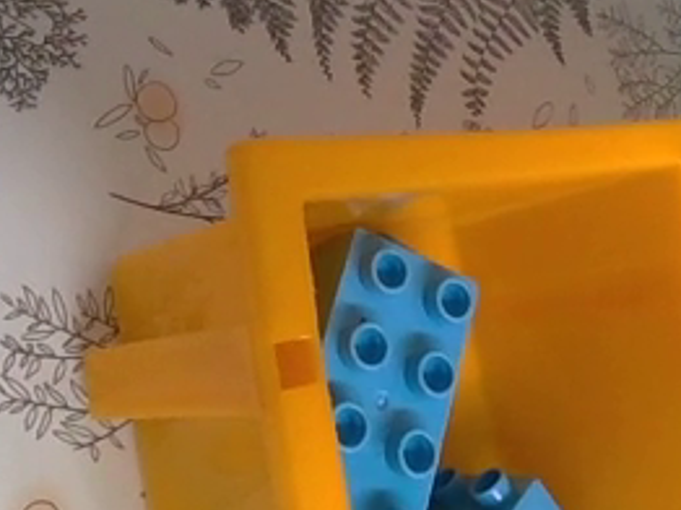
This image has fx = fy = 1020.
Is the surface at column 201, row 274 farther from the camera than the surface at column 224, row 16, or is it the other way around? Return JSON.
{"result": "surface at column 224, row 16"}
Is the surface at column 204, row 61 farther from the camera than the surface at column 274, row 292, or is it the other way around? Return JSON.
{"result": "surface at column 204, row 61"}
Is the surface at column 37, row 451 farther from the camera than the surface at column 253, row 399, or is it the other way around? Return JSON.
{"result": "surface at column 37, row 451"}
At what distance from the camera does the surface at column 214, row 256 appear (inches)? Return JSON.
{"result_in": 7.4}
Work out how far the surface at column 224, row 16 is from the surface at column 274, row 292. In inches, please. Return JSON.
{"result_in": 4.6}
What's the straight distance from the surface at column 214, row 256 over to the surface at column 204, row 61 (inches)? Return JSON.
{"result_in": 3.0}
